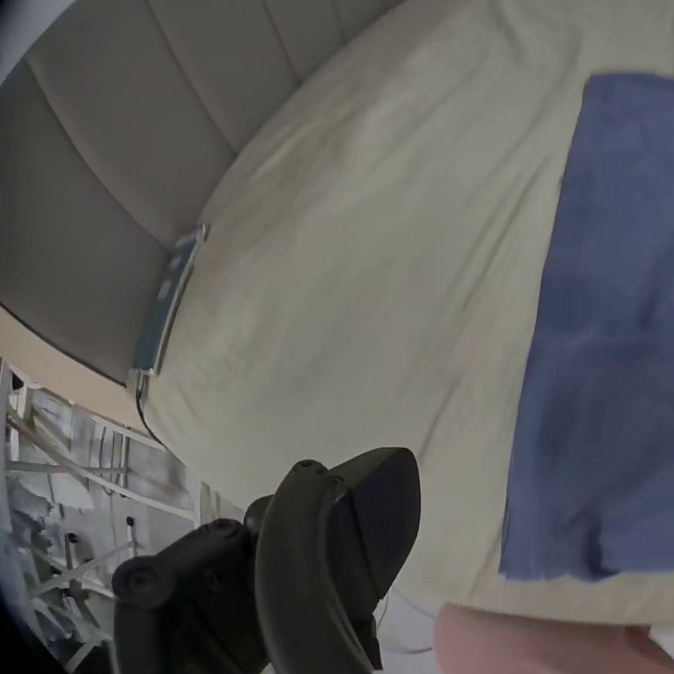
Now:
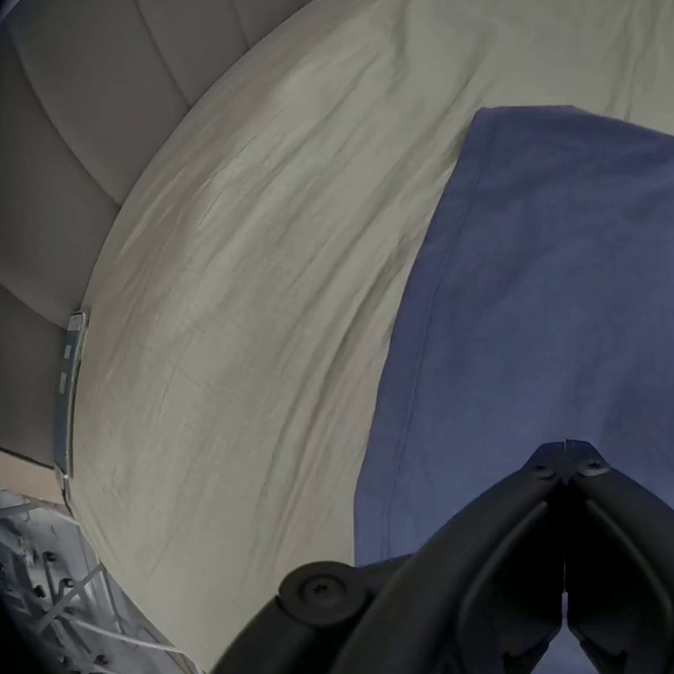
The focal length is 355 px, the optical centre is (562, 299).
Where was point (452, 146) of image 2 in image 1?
[576, 94]
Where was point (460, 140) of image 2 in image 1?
[581, 91]
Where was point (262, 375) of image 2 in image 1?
[444, 226]
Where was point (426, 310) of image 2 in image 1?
[582, 181]
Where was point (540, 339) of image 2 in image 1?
[659, 197]
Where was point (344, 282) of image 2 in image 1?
[514, 167]
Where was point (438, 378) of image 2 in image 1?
[596, 215]
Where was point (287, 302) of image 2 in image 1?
[464, 181]
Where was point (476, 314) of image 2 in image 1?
[616, 183]
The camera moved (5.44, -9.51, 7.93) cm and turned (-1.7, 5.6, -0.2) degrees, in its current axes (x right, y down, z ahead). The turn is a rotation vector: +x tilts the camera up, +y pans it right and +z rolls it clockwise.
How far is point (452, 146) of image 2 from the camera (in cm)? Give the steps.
Match in image 1: (576, 94)
Lens distortion: too large to triangulate
Estimated depth ≈ 20.4 cm
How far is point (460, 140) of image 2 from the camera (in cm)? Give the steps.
Match in image 1: (581, 91)
Lens distortion: too large to triangulate
Estimated depth ≈ 20.7 cm
